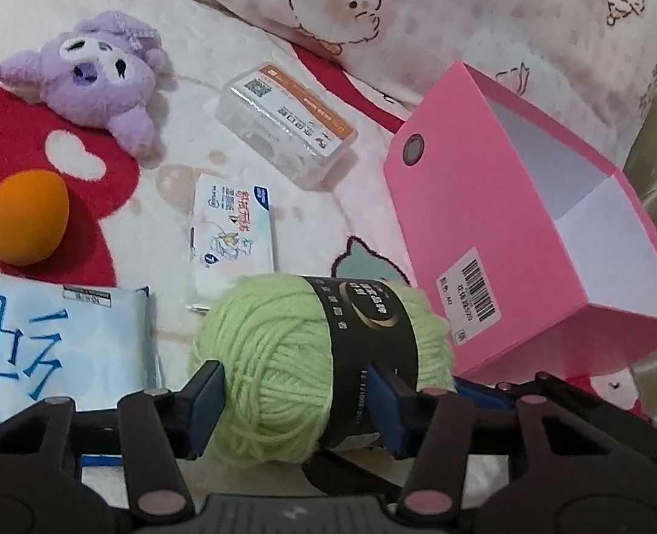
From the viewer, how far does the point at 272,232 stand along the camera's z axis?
269mm

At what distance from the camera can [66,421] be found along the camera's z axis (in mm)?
74

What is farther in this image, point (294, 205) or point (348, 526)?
point (294, 205)

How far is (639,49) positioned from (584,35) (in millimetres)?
102

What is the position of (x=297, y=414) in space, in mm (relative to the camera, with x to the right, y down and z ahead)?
(-9, 48, 141)

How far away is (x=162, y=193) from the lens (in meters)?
0.24

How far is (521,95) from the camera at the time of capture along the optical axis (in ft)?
1.43

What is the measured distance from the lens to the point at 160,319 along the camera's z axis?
0.20m

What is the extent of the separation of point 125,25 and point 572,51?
0.46m

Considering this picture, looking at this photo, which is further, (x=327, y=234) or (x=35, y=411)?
(x=327, y=234)

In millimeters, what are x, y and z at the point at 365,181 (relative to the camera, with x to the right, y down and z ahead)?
(28, -65, 343)

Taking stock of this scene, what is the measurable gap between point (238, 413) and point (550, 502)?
0.345 feet

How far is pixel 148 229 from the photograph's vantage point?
22.3 cm

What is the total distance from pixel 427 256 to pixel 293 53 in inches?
9.08

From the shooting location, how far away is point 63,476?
5.8cm

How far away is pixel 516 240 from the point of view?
0.24 meters

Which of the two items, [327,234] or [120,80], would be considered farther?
[327,234]

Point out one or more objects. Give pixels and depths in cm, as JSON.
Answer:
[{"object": "green yarn ball", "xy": [317, 365], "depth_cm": 14.6}, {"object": "open pink box", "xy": [530, 231], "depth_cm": 23.4}]
